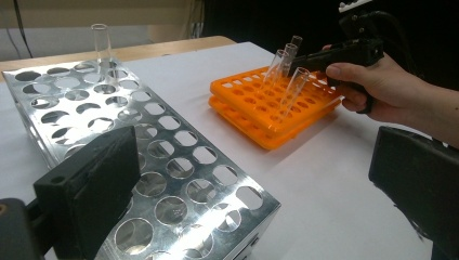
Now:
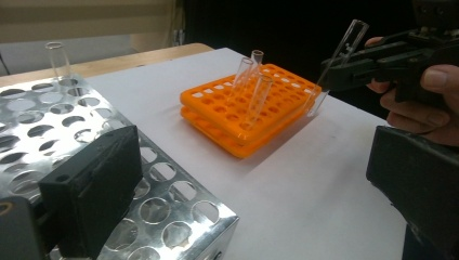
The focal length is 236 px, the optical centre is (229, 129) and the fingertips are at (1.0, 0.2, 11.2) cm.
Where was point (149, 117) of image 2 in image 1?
[179, 105]
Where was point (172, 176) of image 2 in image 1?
[214, 159]
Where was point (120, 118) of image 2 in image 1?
[159, 102]
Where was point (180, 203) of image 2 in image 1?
[223, 185]
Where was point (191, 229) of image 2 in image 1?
[236, 210]
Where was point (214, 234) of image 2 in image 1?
[259, 218]
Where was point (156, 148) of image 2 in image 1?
[196, 133]
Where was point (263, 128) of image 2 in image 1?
[293, 122]
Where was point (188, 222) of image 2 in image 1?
[233, 204]
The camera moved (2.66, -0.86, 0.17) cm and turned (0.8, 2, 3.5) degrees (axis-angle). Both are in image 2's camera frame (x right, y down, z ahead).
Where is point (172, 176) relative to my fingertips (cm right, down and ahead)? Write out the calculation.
Same point in image 1: (214, 159)
Lens distortion: small
Without the rotation = (214, 159) rotated by (-0.8, -2, -3.5) degrees = (208, 164)
Shift in x = 208 - 172 = 36 px
Pixels from centre = 208 - 229 = -21 px
Depth = (focal length * move right - pixels from centre * move ahead) / shift = (236 * 2.66 - (-21) * 0.17) / 36 = (627.76 - (-3.57)) / 36 = 631.33 / 36 = 17.5 cm
Right of the camera = (x - centre x) * depth / focal length = (172 - 229) * 17.5 / 236 = -4.2 cm
Down from the camera = (y - centre y) * depth / focal length = (176 - 129) * 17.5 / 236 = 3.5 cm
From the fingertips = (right, down, depth) - fingertips = (-4.2, 3.5, 17.5) - (1.0, 0.2, 11.2) = (-5.2, 3.3, 6.3) cm
Would closing now pinch that exact spot? no
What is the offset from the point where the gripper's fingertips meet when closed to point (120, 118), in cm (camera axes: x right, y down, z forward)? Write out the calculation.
Same point in image 1: (159, 102)
Lens distortion: small
Without the rotation = (159, 102) rotated by (-0.8, -2, -3.5) degrees = (149, 110)
Shift in x = 149 - 120 = 29 px
Pixels from centre = 149 - 229 = -80 px
Depth = (focal length * move right - pixels from centre * move ahead) / shift = (236 * 2.66 - (-80) * 0.17) / 29 = (627.76 - (-13.6)) / 29 = 641.36 / 29 = 22.1 cm
Right of the camera = (x - centre x) * depth / focal length = (120 - 229) * 22.1 / 236 = -10.2 cm
Down from the camera = (y - centre y) * depth / focal length = (118 - 129) * 22.1 / 236 = -1.0 cm
From the fingertips = (right, down, depth) - fingertips = (-10.2, -1.0, 22.1) - (1.0, 0.2, 11.2) = (-11.2, -1.2, 10.9) cm
Would closing now pinch that exact spot? no
